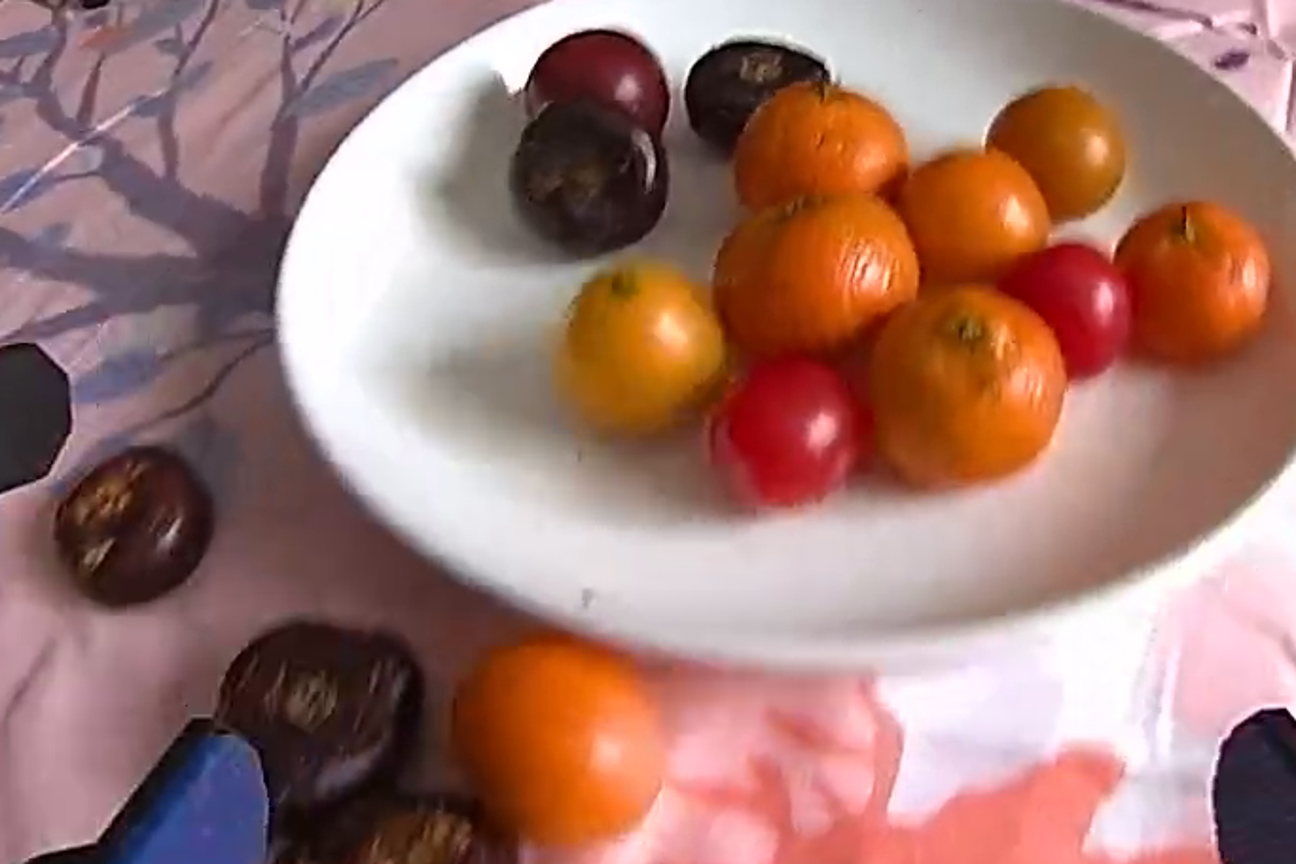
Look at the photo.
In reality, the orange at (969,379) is 3.9 cm wide.
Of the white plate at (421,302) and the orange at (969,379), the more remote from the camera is the white plate.
